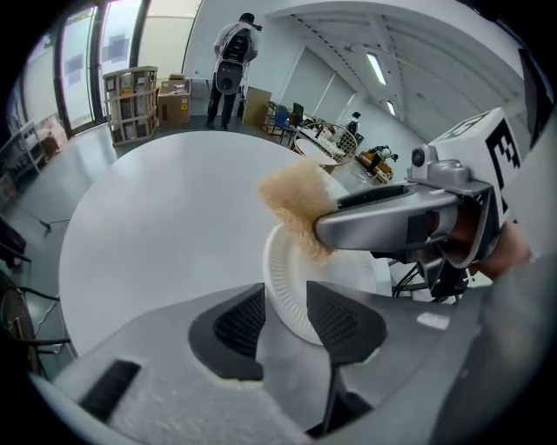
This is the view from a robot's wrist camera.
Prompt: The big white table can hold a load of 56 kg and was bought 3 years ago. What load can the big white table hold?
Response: 56 kg

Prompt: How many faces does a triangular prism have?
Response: Five

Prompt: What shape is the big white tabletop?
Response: Rounded

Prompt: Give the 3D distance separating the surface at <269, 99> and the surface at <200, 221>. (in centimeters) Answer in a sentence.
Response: It comes to 398.2 cm.

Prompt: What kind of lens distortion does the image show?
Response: Fisheye distortion with dark corners

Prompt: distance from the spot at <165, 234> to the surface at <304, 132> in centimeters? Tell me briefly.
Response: Close to 181.4 cm.

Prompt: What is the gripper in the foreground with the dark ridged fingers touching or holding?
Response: A white plate

